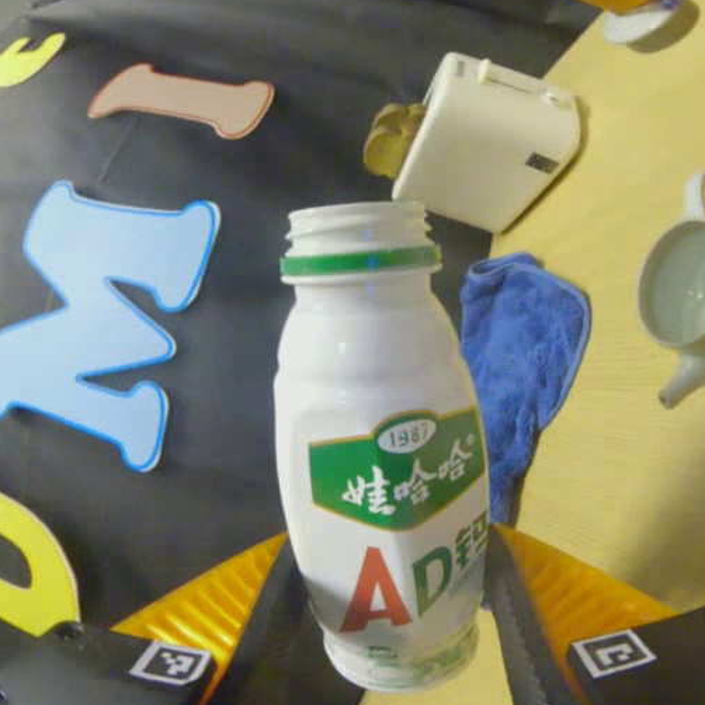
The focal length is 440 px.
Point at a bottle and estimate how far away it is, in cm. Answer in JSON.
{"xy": [375, 403], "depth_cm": 9.0}
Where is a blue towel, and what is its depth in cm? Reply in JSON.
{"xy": [525, 308], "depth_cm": 41.8}
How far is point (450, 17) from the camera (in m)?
0.547
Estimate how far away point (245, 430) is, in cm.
48.3
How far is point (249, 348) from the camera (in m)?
0.498
